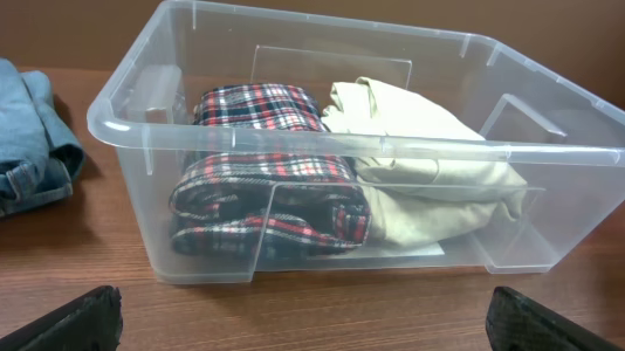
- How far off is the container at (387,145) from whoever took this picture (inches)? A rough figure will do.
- Somewhere near 8 in.
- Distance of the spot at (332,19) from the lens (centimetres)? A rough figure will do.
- It's 42 cm away.
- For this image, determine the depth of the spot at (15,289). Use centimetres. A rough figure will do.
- Approximately 25 cm.
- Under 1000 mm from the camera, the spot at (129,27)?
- yes
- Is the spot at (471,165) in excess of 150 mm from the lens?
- yes
